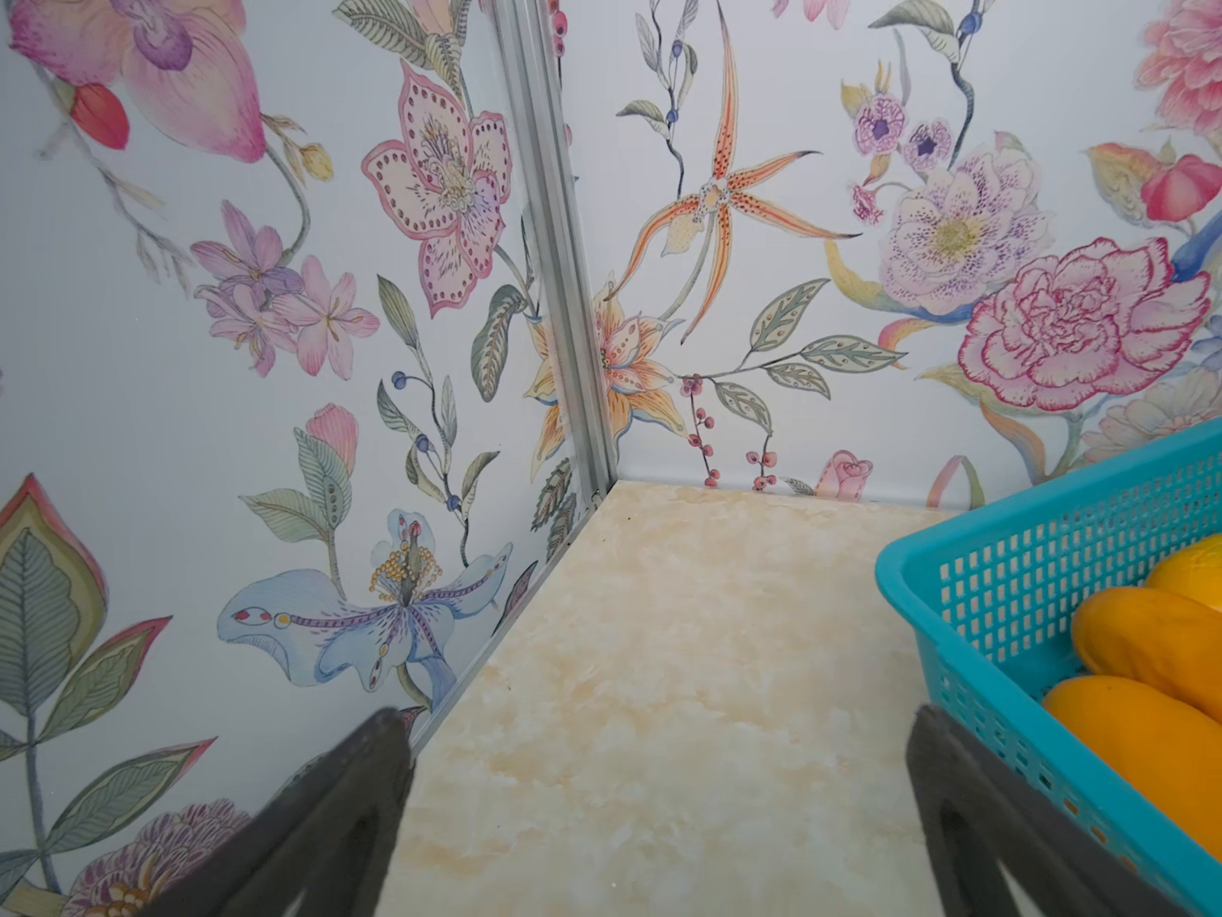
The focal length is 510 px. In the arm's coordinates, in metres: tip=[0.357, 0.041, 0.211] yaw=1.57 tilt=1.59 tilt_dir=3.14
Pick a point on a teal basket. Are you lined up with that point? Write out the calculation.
Teal basket: at (990, 581)
Where the gripper would land if lowered straight down: below the picture
Error right in the picture ~ 0.184 m
Error up in the picture ~ 0.175 m
Picture right, in the arm's axes = (cos(yaw), sin(yaw)) = (cos(1.57), sin(1.57)) = (0.001, 1.000)
Picture up, in the arm's axes = (-sin(yaw), cos(yaw)) = (-1.000, 0.001)
Move = error right * picture right + error up * picture up = 0.184 * (0.001, 1.000) + 0.175 * (-1.000, 0.001) = (-0.175, 0.184) m
Goal = tip + move = (0.357, 0.041) + (-0.175, 0.184) = (0.182, 0.225) m
Distance to move = sqrt((-0.175)**2 + 0.184**2) = 0.254 m
Lined up (within 0.02 m)? 0.254 >= 0.02, so no
